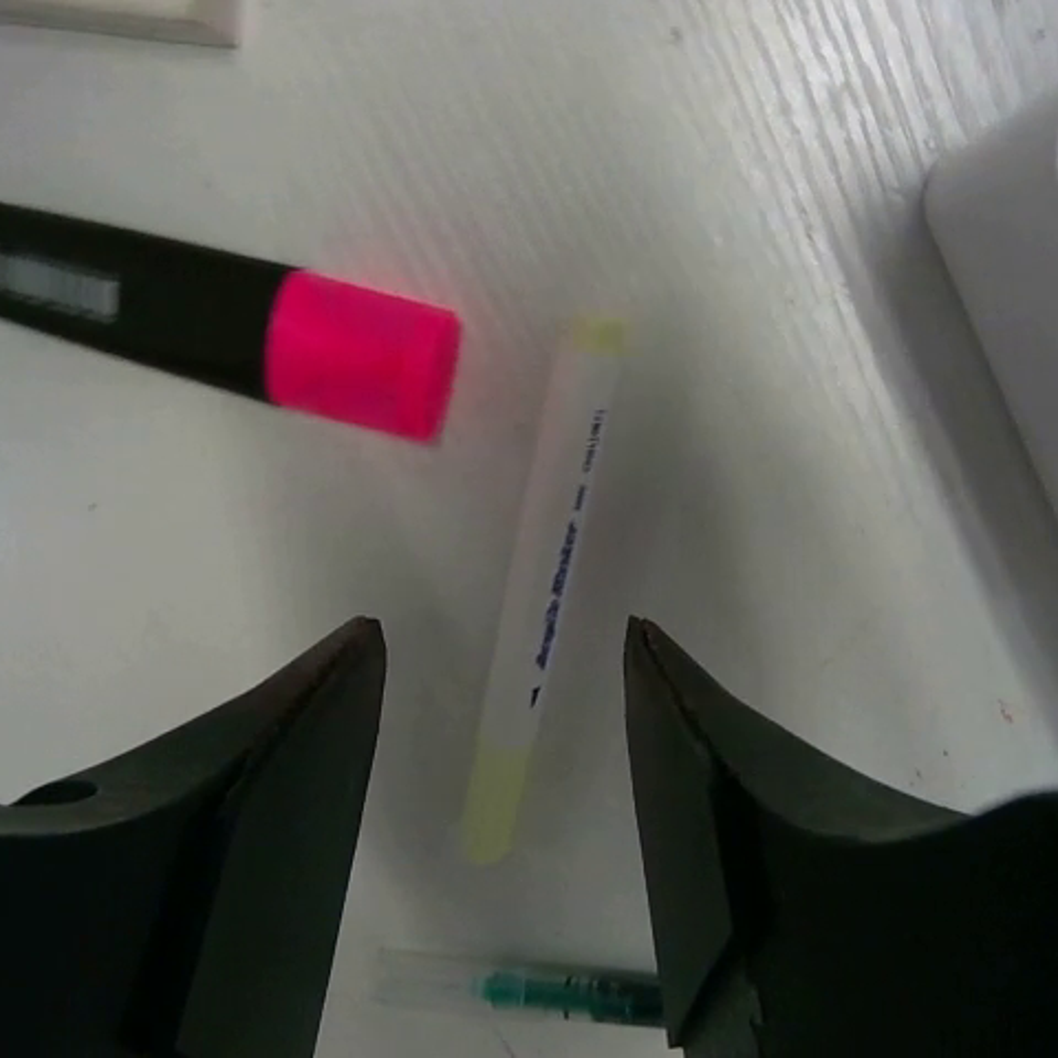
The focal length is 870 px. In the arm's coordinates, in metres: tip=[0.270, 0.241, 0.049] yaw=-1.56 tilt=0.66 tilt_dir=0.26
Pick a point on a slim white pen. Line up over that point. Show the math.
Slim white pen: at (543, 591)
Spot straight below the gripper: (541, 578)
Gap right in the image ≈ 0.001 m
Gap up in the image ≈ -0.003 m
Image right, in the arm's axes = (cos(yaw), sin(yaw)) = (cos(-1.56), sin(-1.56)) = (0.011, -1.000)
Image up, in the arm's axes = (-sin(yaw), cos(yaw)) = (1.000, 0.011)
Move = gap right × image right + gap up × image up = 0.001 × (0.011, -1.000) + (-0.003) × (1.000, 0.011) = (-0.003, -0.001) m
New position = tip + move = (0.270, 0.241) + (-0.003, -0.001) = (0.267, 0.240) m
Length of the move = √((-0.003)² + (-0.001)²) = 0.003 m
Already lined up (within 0.02 m)? 0.003 < 0.02, so yes
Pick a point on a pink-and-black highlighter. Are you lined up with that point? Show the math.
Pink-and-black highlighter: at (208, 309)
Spot straight below the gripper: (541, 578)
Gap right in the image ≈ -0.061 m
Gap up in the image ≈ 0.055 m
Image right, in the arm's axes = (cos(yaw), sin(yaw)) = (cos(-1.56), sin(-1.56)) = (0.011, -1.000)
Image up, in the arm's axes = (-sin(yaw), cos(yaw)) = (1.000, 0.011)
Move = gap right × image right + gap up × image up = -0.061 × (0.011, -1.000) + 0.055 × (1.000, 0.011) = (0.054, 0.062) m
New position = tip + move = (0.270, 0.241) + (0.054, 0.062) = (0.324, 0.303) m
Length of the move = √(0.054² + 0.062²) = 0.082 m
Lined up (within 0.02 m)? 0.082 ≥ 0.02, so no
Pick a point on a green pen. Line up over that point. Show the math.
Green pen: at (538, 992)
Spot straight below the gripper: (541, 578)
Gap right in the image ≈ 0.000 m
Gap up in the image ≈ -0.107 m
Image right, in the arm's axes = (cos(yaw), sin(yaw)) = (cos(-1.56), sin(-1.56)) = (0.011, -1.000)
Image up, in the arm's axes = (-sin(yaw), cos(yaw)) = (1.000, 0.011)
Move = gap right × image right + gap up × image up = 0.000 × (0.011, -1.000) + (-0.107) × (1.000, 0.011) = (-0.107, -0.001) m
New position = tip + move = (0.270, 0.241) + (-0.107, -0.001) = (0.163, 0.240) m
Length of the move = √((-0.107)² + (-0.001)²) = 0.107 m
Already lined up (within 0.02 m)? 0.107 ≥ 0.02, so no
